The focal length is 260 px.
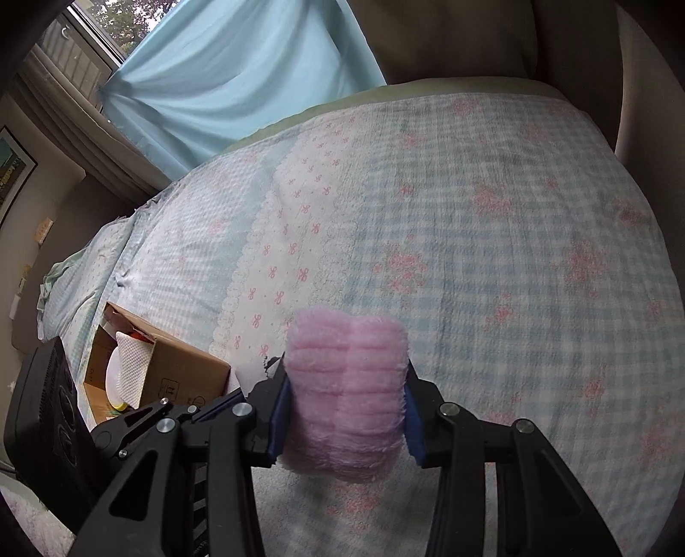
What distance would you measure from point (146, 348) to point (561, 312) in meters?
0.442

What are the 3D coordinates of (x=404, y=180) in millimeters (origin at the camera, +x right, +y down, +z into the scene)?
(71, -130, 278)

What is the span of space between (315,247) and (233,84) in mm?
860

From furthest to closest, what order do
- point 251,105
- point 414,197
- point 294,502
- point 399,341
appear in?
point 251,105, point 414,197, point 294,502, point 399,341

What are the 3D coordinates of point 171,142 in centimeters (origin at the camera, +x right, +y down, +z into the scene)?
(-84.9, -74.5, 93.3)

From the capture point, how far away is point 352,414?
0.088 meters

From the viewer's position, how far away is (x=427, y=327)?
0.198 metres

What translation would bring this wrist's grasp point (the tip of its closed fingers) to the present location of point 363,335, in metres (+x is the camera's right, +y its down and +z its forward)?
(0.007, -0.020, -0.026)

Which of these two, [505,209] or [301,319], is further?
[505,209]

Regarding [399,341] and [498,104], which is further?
[498,104]

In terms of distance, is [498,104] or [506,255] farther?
[498,104]

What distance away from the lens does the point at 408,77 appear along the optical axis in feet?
1.442

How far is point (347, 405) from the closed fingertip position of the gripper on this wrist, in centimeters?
4.0

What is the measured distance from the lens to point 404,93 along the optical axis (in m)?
0.382

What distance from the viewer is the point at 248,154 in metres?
0.527

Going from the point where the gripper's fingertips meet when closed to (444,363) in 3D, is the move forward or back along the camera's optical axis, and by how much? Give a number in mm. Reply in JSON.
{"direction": "forward", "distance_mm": 50}

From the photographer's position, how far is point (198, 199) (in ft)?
1.842

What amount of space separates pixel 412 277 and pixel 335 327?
136 millimetres

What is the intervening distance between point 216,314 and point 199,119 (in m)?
1.005

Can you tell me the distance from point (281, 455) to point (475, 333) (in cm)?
15.5

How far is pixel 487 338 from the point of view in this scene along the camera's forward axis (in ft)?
0.565

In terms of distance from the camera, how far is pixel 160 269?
0.491 metres

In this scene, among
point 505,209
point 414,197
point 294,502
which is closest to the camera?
point 294,502

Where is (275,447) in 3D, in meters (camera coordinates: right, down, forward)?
(-0.020, 0.045, 0.066)

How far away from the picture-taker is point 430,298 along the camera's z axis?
0.677 ft

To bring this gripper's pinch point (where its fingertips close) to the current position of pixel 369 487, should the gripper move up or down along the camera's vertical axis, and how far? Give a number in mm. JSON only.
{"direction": "down", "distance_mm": 110}

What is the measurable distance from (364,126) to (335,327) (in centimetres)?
39.1
